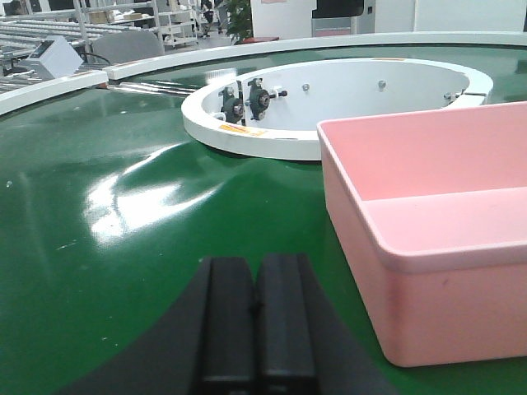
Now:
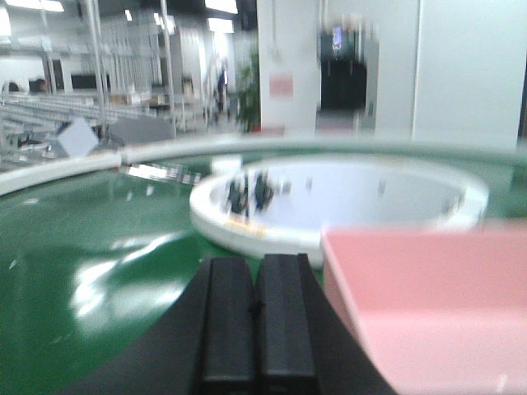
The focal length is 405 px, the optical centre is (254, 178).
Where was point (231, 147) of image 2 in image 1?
[223, 56]
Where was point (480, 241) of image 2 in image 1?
[486, 120]
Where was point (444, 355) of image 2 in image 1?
[446, 233]
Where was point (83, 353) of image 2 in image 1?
[93, 255]
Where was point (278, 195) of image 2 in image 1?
[275, 99]
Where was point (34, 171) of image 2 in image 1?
[20, 93]
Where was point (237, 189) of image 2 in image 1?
[231, 96]
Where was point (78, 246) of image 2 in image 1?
[77, 161]
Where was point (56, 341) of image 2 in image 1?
[65, 247]
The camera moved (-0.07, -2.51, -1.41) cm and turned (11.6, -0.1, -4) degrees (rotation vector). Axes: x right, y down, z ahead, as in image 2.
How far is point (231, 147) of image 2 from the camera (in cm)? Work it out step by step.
Same point in image 1: (223, 56)
Lens distortion: small
With the camera's turn undone = (223, 56) rotated by (-11.6, 0.1, 4) degrees = (230, 140)
Shift in y = 140 − 147 = -7 px, too small to triangulate
Estimated depth ≈ 155.4 cm
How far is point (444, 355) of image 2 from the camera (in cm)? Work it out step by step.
Same point in image 1: (446, 233)
Lens distortion: small
With the camera's turn undone = (446, 233) rotated by (-11.6, 0.1, 4) degrees = (450, 335)
Shift in y = 335 − 355 = -20 px
Pixels from centre = 335 − 178 = 157 px
Depth = (focal length × move down − pixels from centre × move ahead) / shift = (405 × (-2.51) − 157 × (-1.41)) / (-20) = (-1016.55 − (-221.37)) / (-20) = -795.18 / (-20) = 39.8 cm
